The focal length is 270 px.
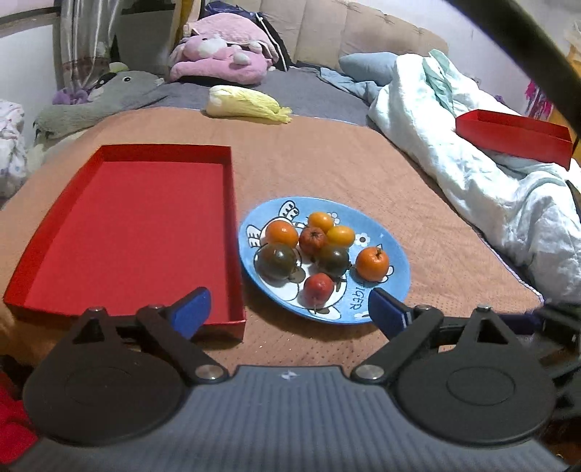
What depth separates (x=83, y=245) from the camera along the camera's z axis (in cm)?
25.1

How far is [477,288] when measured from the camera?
0.32 meters

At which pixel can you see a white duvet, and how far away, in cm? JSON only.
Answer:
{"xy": [490, 163], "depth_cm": 46.0}

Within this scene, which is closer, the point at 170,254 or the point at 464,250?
the point at 170,254

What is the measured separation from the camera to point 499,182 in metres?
0.42

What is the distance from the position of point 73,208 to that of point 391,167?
0.60 m

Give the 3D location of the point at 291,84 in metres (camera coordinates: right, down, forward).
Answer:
(0.003, -0.616, 1.049)

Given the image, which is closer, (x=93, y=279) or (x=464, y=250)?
(x=93, y=279)

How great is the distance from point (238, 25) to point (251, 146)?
105.0 cm

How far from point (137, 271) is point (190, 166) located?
0.748 feet

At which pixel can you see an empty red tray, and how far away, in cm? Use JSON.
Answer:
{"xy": [138, 232], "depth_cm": 28.9}

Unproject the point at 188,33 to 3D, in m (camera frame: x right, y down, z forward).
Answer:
(-0.506, -0.967, 1.022)

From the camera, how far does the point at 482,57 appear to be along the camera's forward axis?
164.5cm

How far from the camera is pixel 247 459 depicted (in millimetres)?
34

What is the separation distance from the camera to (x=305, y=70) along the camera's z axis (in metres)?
1.46

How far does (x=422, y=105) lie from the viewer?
2.149 ft

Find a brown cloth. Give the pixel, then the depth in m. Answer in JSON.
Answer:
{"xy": [326, 163], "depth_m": 0.507}

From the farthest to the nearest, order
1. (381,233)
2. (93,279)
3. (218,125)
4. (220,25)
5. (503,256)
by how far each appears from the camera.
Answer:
(220,25) → (218,125) → (503,256) → (381,233) → (93,279)

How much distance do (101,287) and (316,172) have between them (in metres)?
0.38

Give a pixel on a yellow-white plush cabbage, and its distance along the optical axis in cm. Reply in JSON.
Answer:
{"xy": [247, 105], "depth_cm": 59.6}

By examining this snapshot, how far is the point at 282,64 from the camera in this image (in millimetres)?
1300

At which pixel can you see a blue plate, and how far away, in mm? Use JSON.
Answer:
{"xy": [395, 254], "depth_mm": 324}
